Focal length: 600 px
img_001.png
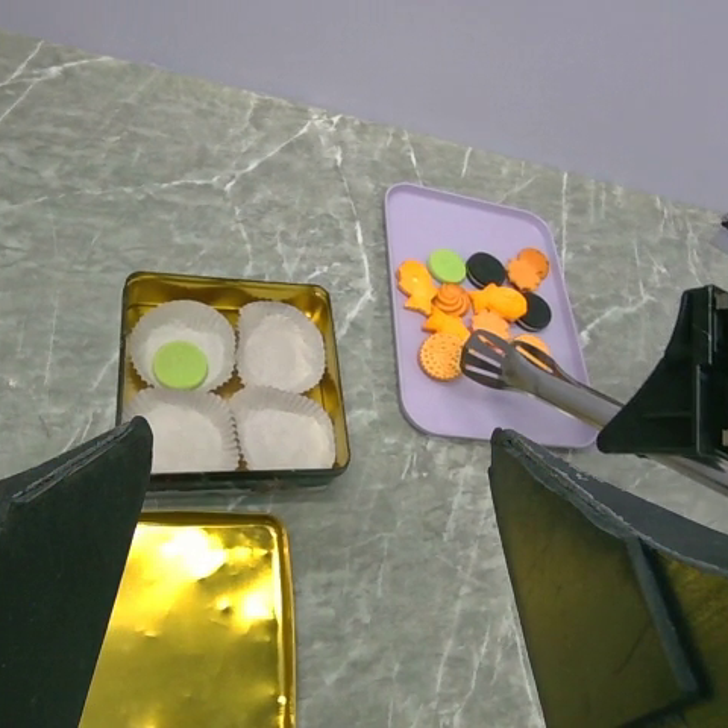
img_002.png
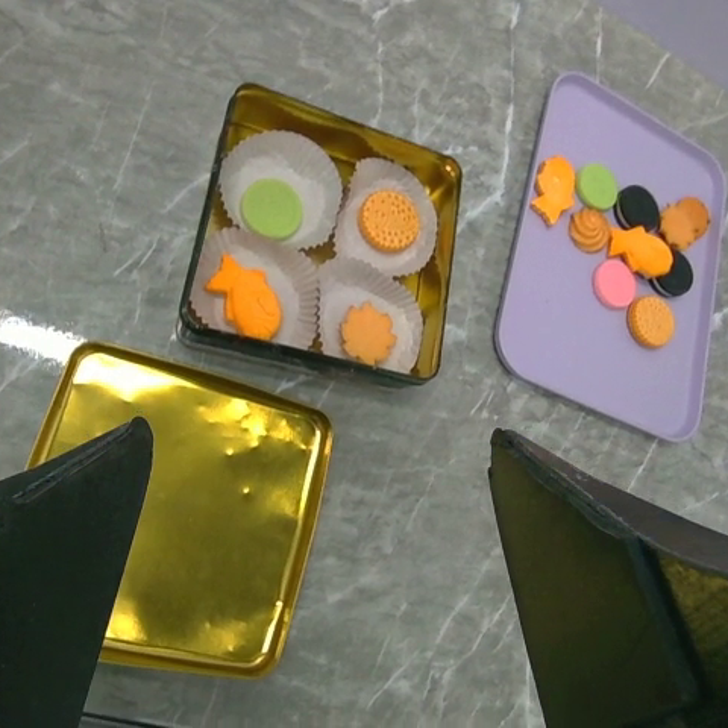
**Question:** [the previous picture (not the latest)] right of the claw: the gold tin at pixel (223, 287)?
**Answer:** no

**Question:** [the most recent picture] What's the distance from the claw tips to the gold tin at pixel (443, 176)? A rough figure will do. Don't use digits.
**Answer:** thirty-four centimetres

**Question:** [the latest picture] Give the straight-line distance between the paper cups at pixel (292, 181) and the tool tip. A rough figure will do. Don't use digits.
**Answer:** thirty-one centimetres

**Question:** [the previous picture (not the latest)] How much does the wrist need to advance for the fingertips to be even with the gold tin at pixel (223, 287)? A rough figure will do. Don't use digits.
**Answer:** twenty-nine centimetres

